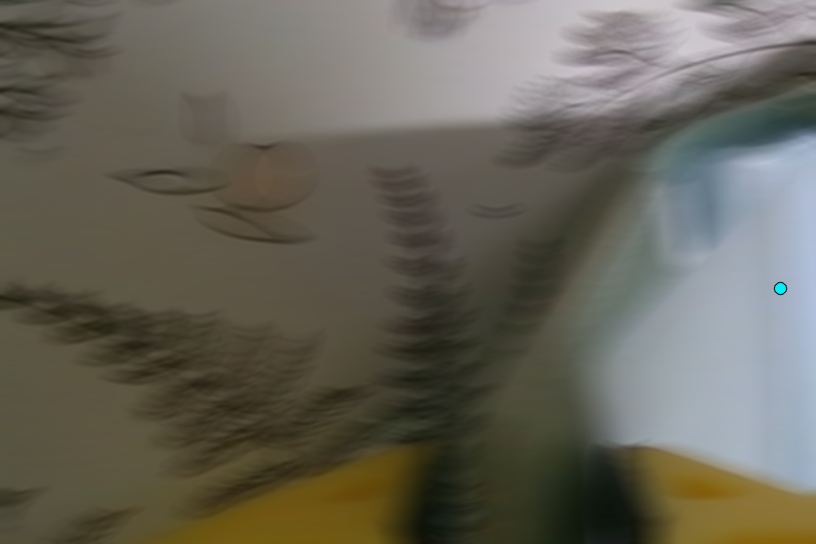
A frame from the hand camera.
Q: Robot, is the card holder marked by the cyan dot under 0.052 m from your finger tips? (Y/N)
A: N.
